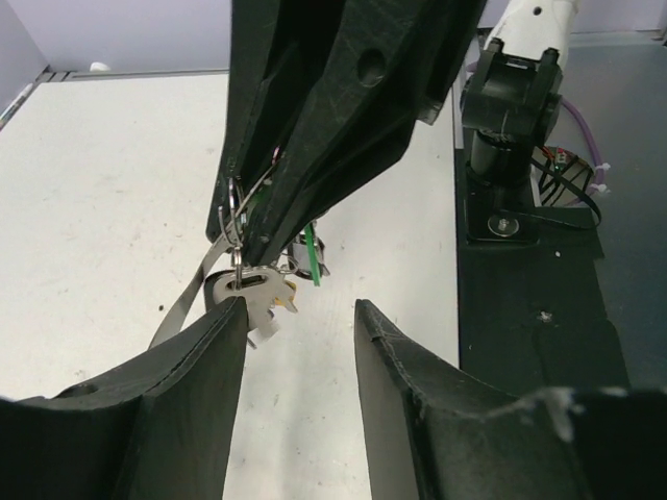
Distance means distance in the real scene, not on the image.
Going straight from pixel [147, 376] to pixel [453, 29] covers 13.8 centimetres.
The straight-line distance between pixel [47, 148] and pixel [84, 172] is 10.5 centimetres.
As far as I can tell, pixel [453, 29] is 14.9 centimetres from the camera.
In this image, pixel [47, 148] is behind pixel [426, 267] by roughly 19.9 centimetres.
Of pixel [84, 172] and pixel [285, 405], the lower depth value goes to pixel [285, 405].
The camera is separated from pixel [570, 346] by 39.6 centimetres.
